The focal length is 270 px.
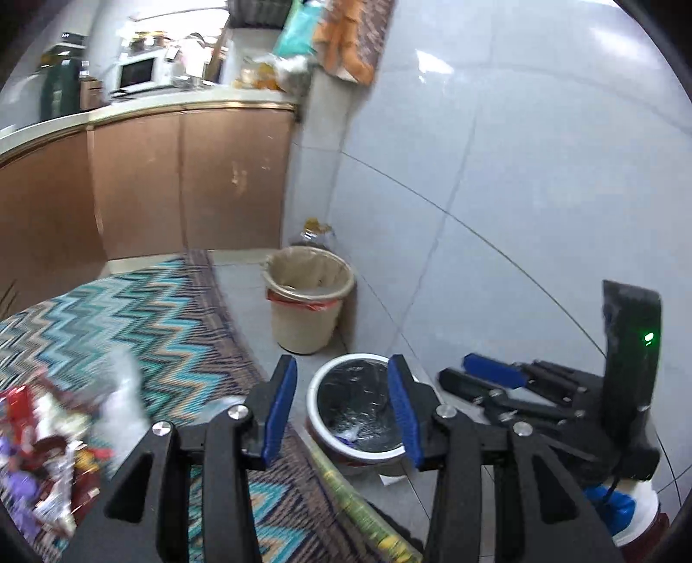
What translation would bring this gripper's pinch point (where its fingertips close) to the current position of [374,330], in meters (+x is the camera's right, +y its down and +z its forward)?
(0.090, 0.073, 0.605)

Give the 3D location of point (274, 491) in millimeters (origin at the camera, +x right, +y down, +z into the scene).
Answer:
(-57, 169, 173)

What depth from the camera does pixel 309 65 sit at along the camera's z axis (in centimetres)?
59.8

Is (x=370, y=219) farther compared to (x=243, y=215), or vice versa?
(x=243, y=215)

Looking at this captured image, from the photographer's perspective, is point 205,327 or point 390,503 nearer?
point 205,327

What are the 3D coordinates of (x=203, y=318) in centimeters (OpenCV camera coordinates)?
(-18.0, 3.4, 31.0)

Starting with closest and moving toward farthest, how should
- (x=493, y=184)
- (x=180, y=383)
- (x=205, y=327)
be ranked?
(x=180, y=383)
(x=205, y=327)
(x=493, y=184)

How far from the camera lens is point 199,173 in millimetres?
878

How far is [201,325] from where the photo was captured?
0.302 m

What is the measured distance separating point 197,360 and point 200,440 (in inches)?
9.22

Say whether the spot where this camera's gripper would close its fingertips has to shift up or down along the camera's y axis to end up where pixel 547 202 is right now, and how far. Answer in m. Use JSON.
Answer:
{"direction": "up", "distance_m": 0.150}

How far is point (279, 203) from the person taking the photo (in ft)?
3.604

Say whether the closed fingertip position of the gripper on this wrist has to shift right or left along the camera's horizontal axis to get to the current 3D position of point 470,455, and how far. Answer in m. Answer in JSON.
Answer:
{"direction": "right", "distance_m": 0.035}

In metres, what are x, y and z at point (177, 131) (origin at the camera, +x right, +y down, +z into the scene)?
(-0.630, -0.612, 0.734)

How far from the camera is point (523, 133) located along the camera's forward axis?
0.852 feet

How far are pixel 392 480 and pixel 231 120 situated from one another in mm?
1299

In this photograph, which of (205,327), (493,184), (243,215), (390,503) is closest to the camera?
(205,327)

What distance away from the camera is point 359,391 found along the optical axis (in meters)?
0.614

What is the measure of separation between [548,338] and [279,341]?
78.4cm

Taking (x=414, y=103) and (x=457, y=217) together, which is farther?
(x=414, y=103)

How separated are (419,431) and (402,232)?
21.54 inches

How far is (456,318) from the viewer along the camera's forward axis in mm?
441

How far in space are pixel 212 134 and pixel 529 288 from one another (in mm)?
1088

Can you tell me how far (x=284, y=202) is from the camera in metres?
1.100

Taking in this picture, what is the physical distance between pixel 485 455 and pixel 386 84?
0.778 metres

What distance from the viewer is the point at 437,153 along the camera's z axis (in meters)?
0.437

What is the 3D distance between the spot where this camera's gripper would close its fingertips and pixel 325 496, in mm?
153
